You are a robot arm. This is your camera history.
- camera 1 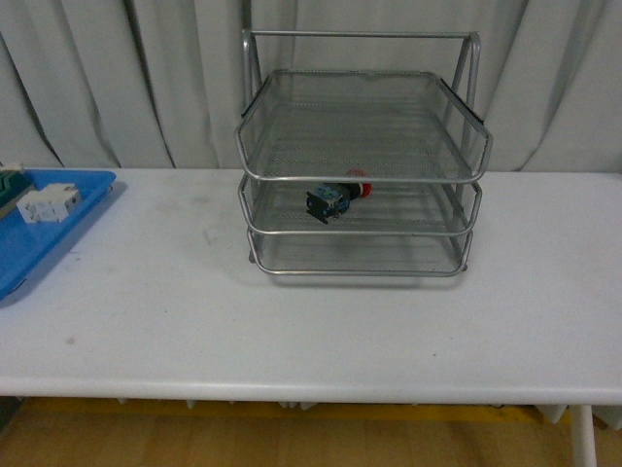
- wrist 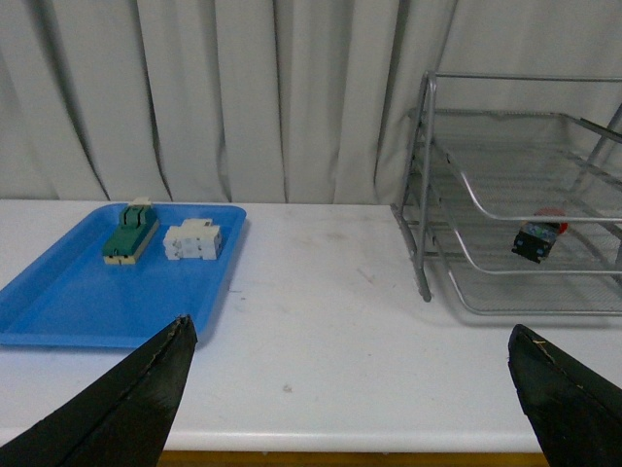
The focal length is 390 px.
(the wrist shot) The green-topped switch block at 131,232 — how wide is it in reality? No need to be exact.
5 cm.
